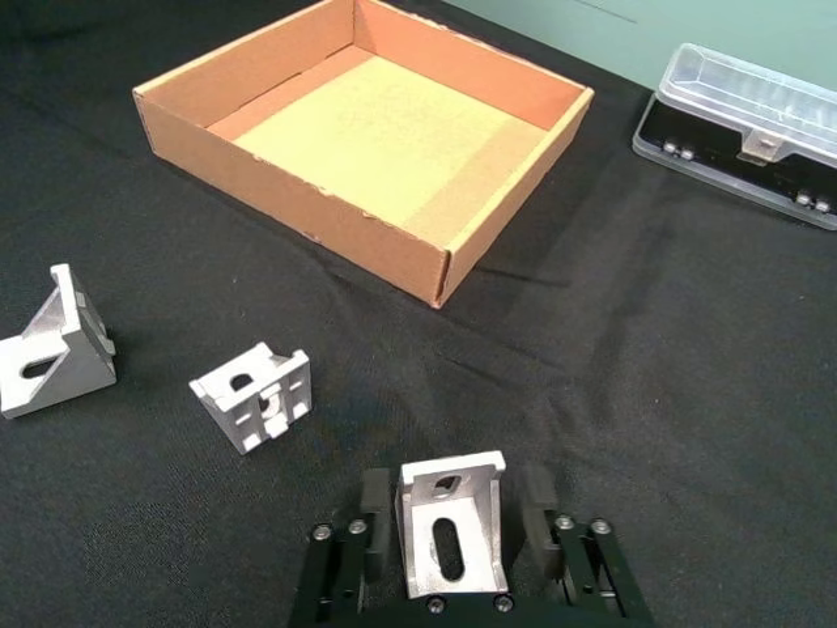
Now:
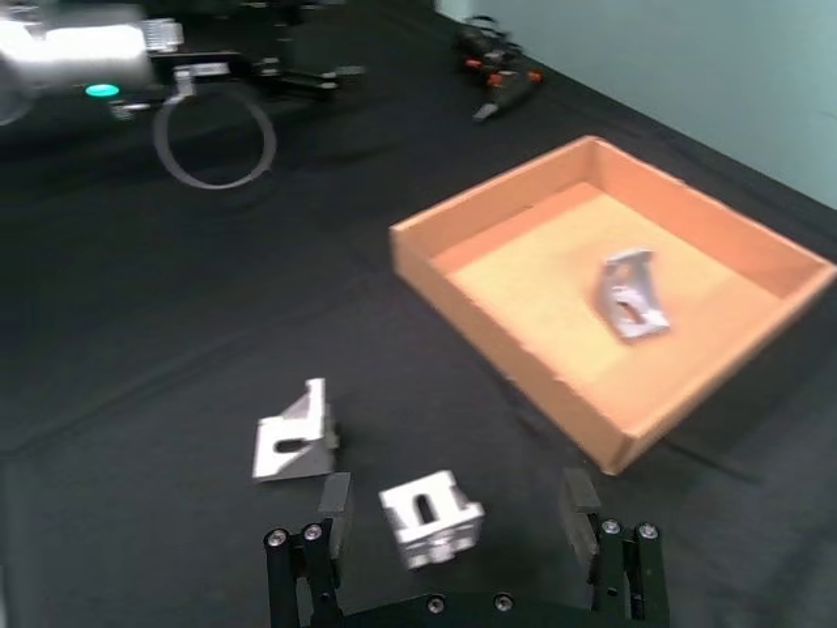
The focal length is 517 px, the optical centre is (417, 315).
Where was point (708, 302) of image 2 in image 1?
[493, 142]
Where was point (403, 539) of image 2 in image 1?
[222, 410]
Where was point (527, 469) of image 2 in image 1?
[353, 322]
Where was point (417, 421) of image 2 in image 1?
[216, 304]
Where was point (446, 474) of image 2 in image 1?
[262, 346]
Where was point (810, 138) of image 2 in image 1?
[545, 19]
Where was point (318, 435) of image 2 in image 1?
[76, 328]
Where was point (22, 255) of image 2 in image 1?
out of view
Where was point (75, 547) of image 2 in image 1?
out of view
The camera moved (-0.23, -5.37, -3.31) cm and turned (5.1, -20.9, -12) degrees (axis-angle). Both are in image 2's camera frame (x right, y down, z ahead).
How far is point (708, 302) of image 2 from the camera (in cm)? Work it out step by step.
Match in image 1: (493, 142)
Lens distortion: small
With the camera's turn undone = (493, 142) rotated by (-5.1, 20.9, 12) degrees = (736, 214)
Disparity in y = 214 - 302 = -88 px
Pixels from centre = 214 - 315 = -101 px
Depth = (focal length * move down - pixels from centre * move ahead) / disparity = (517 * (-5.37) - (-101) * (-3.31)) / (-88) = (-2776.29 - 334.31) / (-88) = -3110.6 / (-88) = 35.3 cm
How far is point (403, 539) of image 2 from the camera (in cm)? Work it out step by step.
Match in image 1: (222, 410)
Lens distortion: small
With the camera's turn undone = (222, 410) rotated by (-5.1, 20.9, 12) degrees = (397, 429)
Disparity in y = 429 - 539 = -110 px
Pixels from centre = 429 - 315 = 114 px
Depth = (focal length * move down - pixels from centre * move ahead) / disparity = (517 * (-5.37) - 114 * (-3.31)) / (-110) = (-2776.29 - (-377.34)) / (-110) = -2398.95 / (-110) = 21.8 cm
